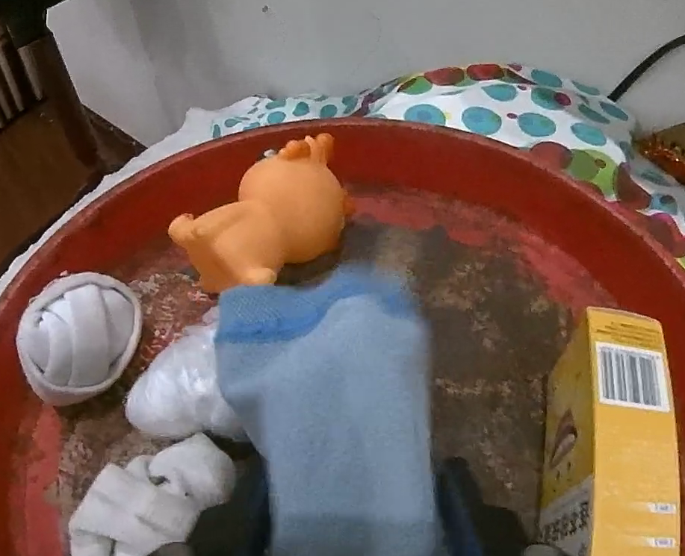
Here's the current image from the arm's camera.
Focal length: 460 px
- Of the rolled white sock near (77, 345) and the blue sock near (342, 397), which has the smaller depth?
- the blue sock
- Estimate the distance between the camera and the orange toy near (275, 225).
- about 18 centimetres
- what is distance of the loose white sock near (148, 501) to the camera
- about 11 centimetres
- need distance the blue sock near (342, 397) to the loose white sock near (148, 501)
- about 7 centimetres
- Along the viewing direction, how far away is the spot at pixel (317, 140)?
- about 20 centimetres
